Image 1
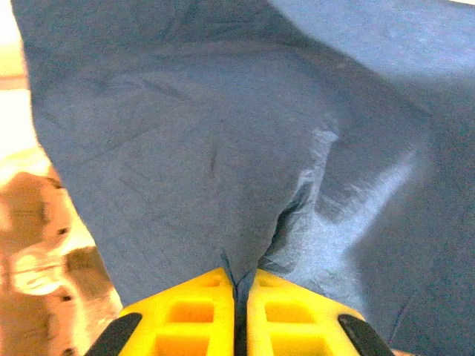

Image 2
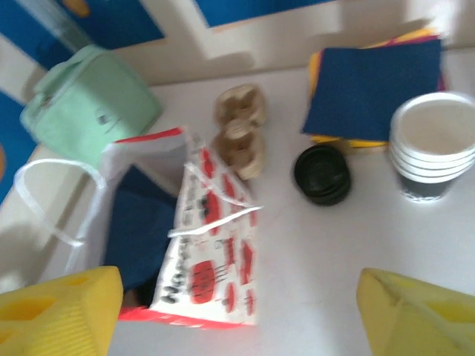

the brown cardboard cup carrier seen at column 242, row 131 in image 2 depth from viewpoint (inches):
22.2
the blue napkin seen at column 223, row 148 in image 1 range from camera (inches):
4.5
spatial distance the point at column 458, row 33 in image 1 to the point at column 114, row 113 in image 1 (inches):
6.8
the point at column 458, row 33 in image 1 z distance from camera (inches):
5.7
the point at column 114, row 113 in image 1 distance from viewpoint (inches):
5.1
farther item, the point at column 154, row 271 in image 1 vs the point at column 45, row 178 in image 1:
point at column 45, row 178 in image 1
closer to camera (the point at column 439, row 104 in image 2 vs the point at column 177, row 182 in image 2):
point at column 439, row 104 in image 2
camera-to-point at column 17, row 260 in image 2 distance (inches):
28.5
